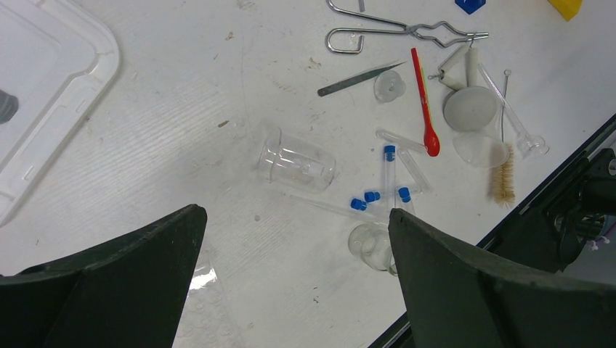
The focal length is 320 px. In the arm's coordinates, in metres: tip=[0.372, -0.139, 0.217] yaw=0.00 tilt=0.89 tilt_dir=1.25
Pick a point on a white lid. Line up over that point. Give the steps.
White lid: at (60, 51)
Spot straight below the gripper: (236, 182)
Gap right in the picture ≈ -0.155 m
Gap up in the picture ≈ 0.122 m
Picture right, in the arm's axes = (cos(yaw), sin(yaw)) = (cos(0.00), sin(0.00)) = (1.000, 0.000)
Picture up, in the arm's axes = (-sin(yaw), cos(yaw)) = (0.000, 1.000)
Move = gap right · picture right + gap up · picture up = -0.155 · (1.000, 0.000) + 0.122 · (0.000, 1.000) = (-0.155, 0.122) m
Goal = tip + move = (0.372, -0.139) + (-0.155, 0.122) = (0.217, -0.017) m
Length of the move = √((-0.155)² + 0.122²) = 0.197 m
Lined up before moving (within 0.02 m)? 0.197 ≥ 0.02, so no
